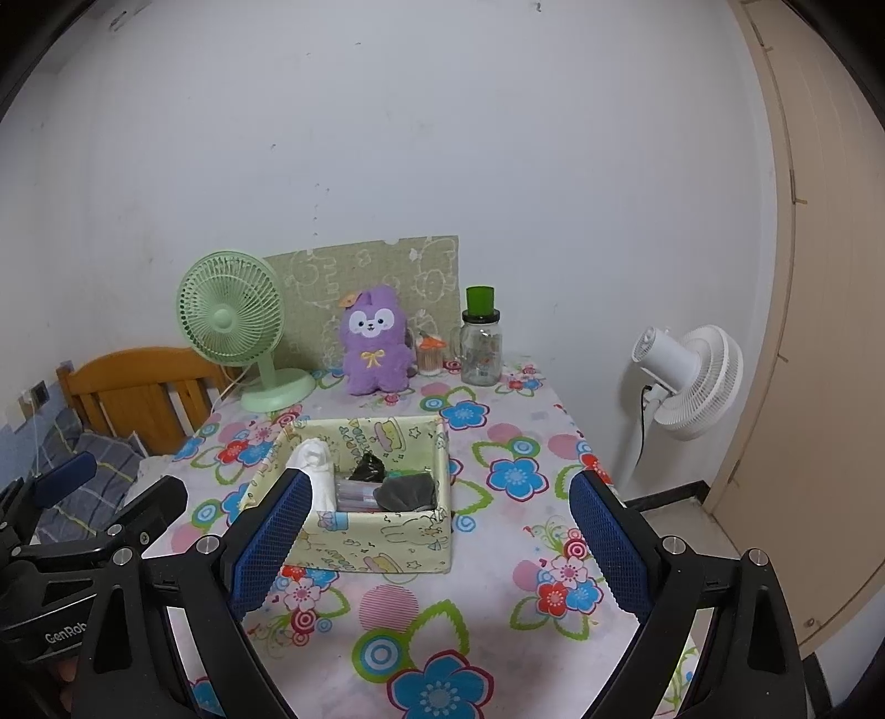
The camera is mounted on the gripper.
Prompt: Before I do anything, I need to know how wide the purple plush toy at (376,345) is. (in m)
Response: 0.128 m

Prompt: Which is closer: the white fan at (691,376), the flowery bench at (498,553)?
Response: the flowery bench

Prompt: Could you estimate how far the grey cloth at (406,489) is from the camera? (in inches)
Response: 11.6 in

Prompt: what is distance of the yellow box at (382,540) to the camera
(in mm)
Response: 270 mm

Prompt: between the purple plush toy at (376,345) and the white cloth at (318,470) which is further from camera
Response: the purple plush toy

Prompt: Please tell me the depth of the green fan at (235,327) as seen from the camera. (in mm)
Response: 492 mm

